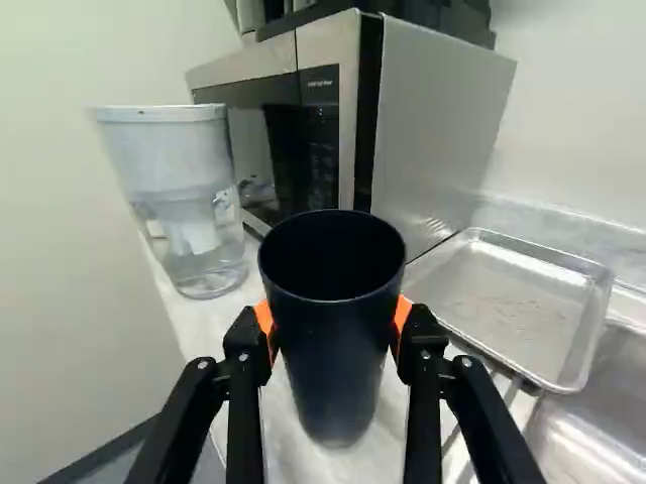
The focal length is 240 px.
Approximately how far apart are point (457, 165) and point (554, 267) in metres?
0.25

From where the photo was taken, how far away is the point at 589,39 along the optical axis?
33.9cm

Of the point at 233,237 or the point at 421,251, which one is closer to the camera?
the point at 233,237

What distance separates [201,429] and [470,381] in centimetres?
12.3

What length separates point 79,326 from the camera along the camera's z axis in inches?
24.23

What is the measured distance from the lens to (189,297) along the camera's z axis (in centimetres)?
36.5

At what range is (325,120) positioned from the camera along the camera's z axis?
239 mm

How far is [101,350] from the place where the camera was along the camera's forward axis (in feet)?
2.21

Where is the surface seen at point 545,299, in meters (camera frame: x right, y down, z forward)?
(0.314, 0.070, 0.347)

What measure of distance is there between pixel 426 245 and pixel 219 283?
0.34 meters

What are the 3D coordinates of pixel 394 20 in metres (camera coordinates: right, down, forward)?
(0.052, -0.194, 0.196)

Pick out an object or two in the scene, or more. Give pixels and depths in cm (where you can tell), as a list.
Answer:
- water pitcher (166,171)
- dark cup (333,372): 12.1 cm
- microwave (443,121): 29.9 cm

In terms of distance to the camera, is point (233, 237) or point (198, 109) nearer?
point (198, 109)

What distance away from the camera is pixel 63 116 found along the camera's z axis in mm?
466

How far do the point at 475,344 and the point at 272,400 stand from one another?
0.23m

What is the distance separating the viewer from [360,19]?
17.9 centimetres

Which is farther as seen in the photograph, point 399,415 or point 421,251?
point 421,251

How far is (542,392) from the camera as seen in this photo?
0.23m
